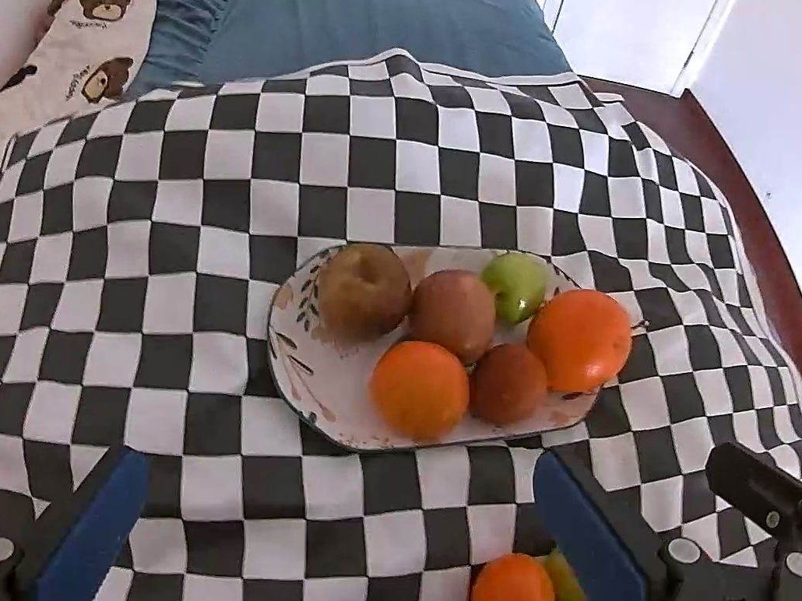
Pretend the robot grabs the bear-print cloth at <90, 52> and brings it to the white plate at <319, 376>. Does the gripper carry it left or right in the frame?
right
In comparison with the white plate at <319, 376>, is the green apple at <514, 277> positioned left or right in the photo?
right
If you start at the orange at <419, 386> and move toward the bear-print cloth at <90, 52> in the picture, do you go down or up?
up
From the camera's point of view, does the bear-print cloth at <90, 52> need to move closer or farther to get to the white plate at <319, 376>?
closer
